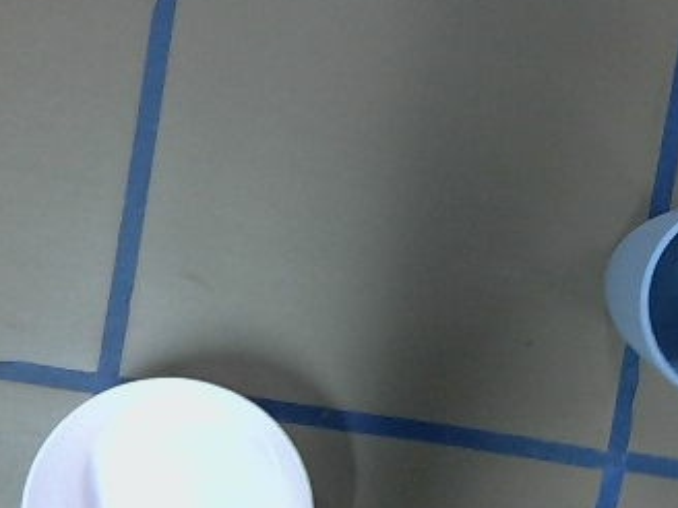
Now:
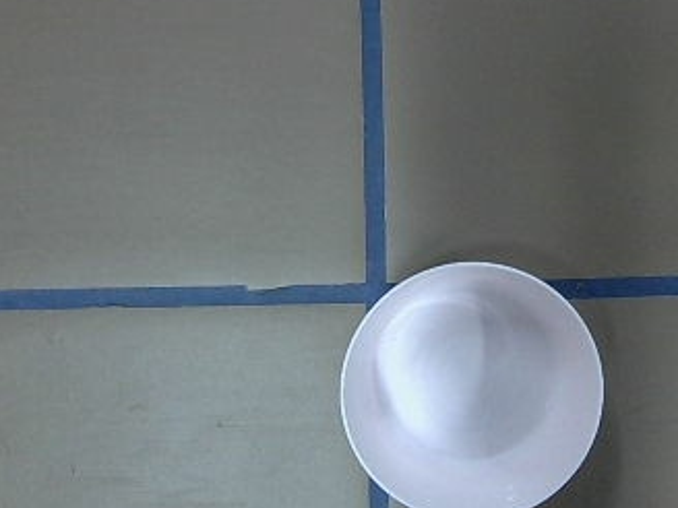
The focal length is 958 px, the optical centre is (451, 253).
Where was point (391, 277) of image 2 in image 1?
[125, 371]
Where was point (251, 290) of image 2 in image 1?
out of view
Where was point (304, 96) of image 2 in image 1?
[68, 164]
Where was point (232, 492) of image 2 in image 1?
out of view
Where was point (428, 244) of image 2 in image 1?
[173, 343]
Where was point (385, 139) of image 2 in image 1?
[146, 225]
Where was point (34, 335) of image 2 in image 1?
out of view
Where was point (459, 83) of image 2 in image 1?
[236, 182]
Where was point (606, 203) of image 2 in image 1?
[368, 334]
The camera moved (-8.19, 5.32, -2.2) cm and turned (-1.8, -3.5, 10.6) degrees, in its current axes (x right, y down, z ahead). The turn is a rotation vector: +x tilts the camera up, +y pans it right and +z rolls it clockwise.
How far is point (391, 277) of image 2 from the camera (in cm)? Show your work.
Match in image 1: (125, 371)
Lens distortion: small
Without the rotation = (125, 371) rotated by (1.8, 3.5, -10.6) degrees = (214, 390)
Disparity in x = 214 − 391 = -177 px
Pixels from centre = 214 − 451 = -237 px
Depth = (focal length × move right − pixels from centre × move ahead) / disparity = (958 × (-8.19) − (-237) × (-2.2)) / (-177) = (-7846.02 − 521.4) / (-177) = -8367.42 / (-177) = 47.3 cm
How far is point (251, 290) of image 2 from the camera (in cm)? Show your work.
Match in image 1: out of view, so can't triangulate
Estimated depth ≈ 47.5 cm
